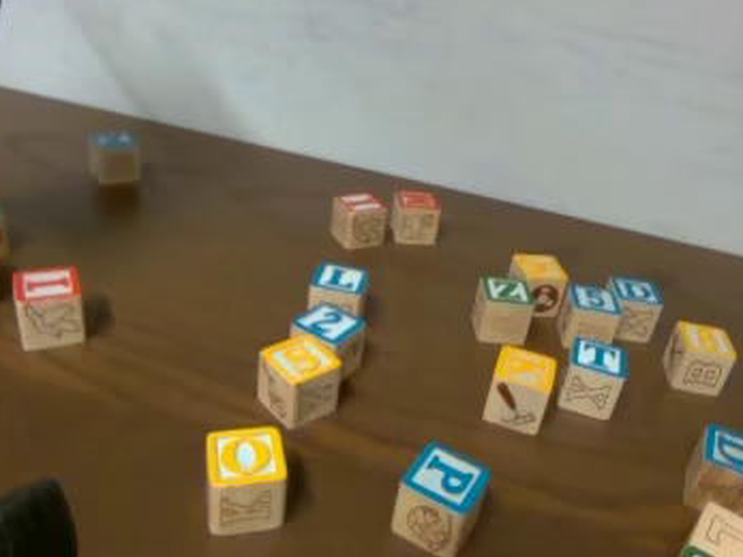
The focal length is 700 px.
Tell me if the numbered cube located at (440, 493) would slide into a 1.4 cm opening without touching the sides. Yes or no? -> no
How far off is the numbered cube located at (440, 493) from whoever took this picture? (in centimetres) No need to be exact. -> 28 cm
